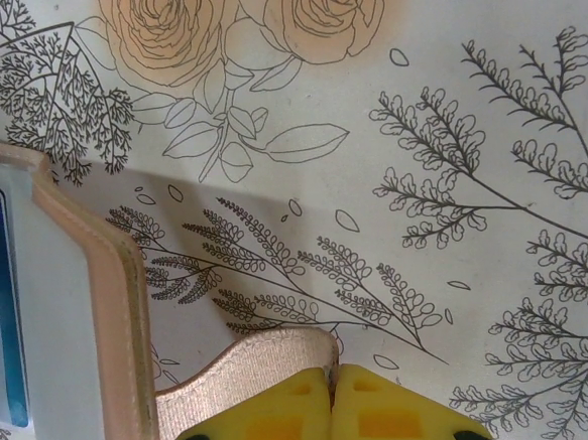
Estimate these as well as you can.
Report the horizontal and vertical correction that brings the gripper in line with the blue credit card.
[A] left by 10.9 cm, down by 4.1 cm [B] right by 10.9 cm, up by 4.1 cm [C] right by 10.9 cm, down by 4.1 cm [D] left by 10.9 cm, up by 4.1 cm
A

